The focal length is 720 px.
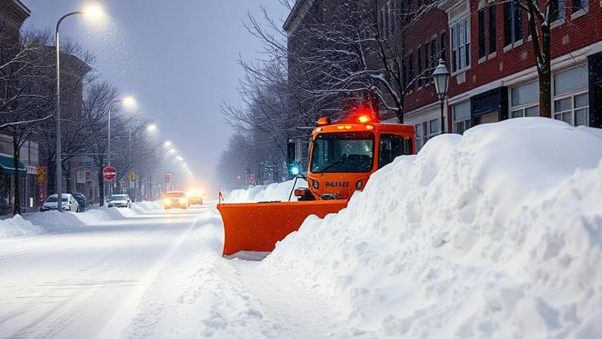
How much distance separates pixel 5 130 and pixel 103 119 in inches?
354

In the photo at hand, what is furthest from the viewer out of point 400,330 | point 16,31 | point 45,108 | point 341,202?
point 16,31

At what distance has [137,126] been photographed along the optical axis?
7714cm

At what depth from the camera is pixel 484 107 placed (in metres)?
27.4

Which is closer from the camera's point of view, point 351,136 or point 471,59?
point 351,136

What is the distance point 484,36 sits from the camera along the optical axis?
1099 inches

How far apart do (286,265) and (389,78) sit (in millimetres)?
16446

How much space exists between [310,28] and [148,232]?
979 cm

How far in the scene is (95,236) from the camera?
75.4ft

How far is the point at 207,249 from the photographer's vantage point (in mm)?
15443

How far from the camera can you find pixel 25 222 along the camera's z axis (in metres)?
26.8

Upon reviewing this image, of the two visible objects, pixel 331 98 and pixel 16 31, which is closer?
pixel 331 98

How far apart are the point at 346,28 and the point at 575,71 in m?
8.74

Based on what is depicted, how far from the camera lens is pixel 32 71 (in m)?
30.2

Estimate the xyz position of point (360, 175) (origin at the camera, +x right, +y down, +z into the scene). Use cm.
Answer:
(122, 13, 1487)

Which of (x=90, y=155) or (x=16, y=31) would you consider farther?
(x=90, y=155)

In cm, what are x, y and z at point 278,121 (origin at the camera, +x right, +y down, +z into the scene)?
(-116, -243, 3659)

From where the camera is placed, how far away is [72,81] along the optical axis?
1701 inches

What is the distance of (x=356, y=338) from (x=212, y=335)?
4.18 feet

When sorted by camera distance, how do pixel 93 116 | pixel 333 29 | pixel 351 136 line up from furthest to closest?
pixel 93 116
pixel 333 29
pixel 351 136

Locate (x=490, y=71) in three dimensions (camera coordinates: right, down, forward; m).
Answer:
(7.02, -3.63, 26.71)

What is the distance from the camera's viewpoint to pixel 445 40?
32.2 metres

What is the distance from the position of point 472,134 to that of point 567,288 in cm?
335
